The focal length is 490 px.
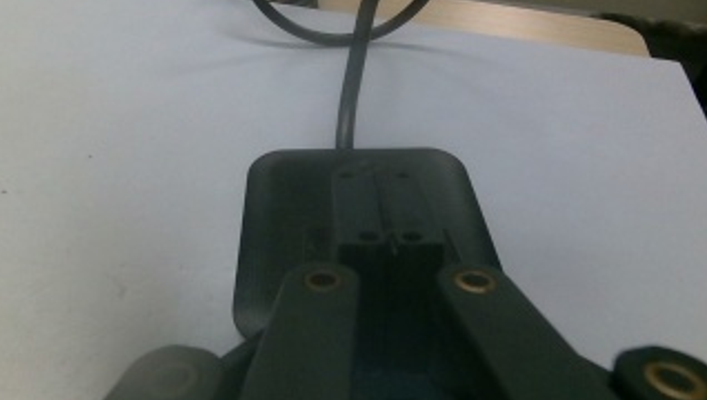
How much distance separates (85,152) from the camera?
0.704ft

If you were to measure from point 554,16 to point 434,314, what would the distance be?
37.7cm

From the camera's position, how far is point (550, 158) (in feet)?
0.754

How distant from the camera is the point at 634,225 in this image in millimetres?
203

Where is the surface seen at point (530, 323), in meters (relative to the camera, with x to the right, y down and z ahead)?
(0.022, 0.016, 0.063)

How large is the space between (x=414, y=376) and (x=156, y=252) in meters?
0.127

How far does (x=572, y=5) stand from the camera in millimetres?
1314

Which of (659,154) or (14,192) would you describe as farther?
(659,154)

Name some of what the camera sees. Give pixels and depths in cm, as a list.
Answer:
- adapter [281, 210]: 9.7 cm

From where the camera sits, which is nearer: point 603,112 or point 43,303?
point 43,303

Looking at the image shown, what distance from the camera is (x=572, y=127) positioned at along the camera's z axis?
0.248 m

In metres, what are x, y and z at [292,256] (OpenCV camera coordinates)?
(-0.011, 0.010, 0.087)

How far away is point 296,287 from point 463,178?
65 millimetres

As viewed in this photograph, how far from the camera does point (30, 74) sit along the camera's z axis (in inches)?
10.05

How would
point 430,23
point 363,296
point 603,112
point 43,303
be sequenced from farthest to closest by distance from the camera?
point 430,23
point 603,112
point 43,303
point 363,296

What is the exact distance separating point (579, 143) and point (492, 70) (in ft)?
0.233

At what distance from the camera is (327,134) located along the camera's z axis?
0.232 metres

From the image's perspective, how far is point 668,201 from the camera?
215mm
